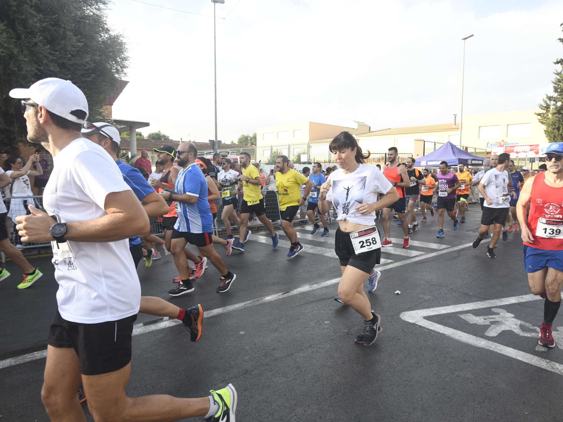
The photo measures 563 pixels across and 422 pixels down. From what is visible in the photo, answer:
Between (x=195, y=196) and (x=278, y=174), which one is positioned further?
(x=278, y=174)

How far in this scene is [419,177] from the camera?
37.4 feet

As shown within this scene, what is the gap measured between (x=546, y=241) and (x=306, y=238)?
6441 millimetres

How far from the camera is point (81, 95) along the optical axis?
6.28ft

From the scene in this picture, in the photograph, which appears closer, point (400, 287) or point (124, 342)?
point (124, 342)

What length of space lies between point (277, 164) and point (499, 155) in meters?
4.55

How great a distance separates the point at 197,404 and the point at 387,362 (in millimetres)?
1858

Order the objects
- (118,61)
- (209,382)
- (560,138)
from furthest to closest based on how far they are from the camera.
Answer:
(560,138) > (118,61) > (209,382)

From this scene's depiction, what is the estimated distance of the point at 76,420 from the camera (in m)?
1.93

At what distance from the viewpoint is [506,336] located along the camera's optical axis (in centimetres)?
379

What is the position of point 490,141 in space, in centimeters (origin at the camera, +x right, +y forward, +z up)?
(2680, 4779, 899)

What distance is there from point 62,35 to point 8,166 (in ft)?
18.6

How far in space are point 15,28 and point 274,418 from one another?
12.7 m

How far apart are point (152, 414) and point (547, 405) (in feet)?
8.83

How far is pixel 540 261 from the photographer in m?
3.62

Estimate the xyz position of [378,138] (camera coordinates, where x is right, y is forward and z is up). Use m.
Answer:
(14.44, 56.00, 10.84)

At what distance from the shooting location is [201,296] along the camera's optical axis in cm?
523

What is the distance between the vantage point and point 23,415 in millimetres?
2703

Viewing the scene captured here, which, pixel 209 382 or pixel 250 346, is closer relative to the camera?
pixel 209 382

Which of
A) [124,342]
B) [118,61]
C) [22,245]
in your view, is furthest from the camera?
[118,61]

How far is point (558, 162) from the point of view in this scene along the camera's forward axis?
11.9 feet

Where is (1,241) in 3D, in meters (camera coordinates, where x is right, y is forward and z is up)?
(-3.90, 5.45, -0.42)

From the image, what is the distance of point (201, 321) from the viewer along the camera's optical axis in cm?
331
